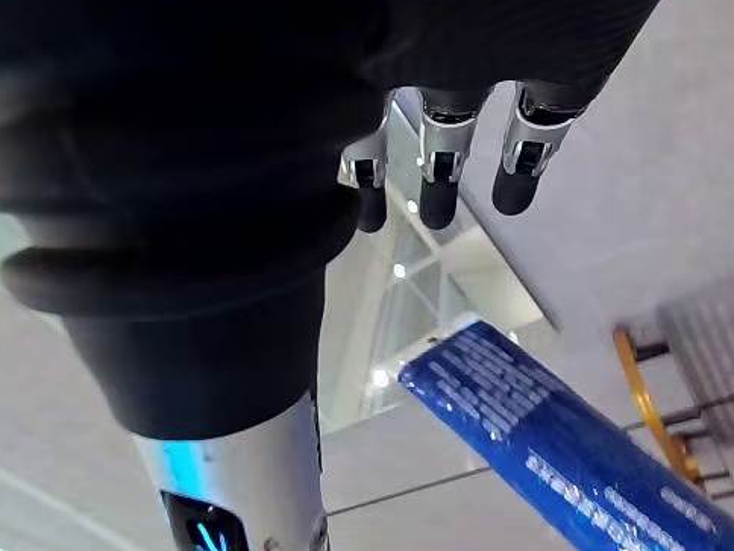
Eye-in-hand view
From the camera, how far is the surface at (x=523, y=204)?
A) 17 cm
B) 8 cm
A)
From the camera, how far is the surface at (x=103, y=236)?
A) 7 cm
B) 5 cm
B)
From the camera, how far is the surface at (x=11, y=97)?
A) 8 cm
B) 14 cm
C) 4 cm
C)
